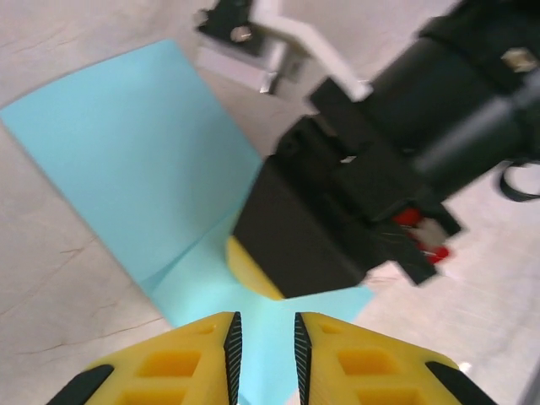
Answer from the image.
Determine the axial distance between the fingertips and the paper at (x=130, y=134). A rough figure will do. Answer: approx. 4 in
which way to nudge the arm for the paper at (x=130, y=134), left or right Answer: left
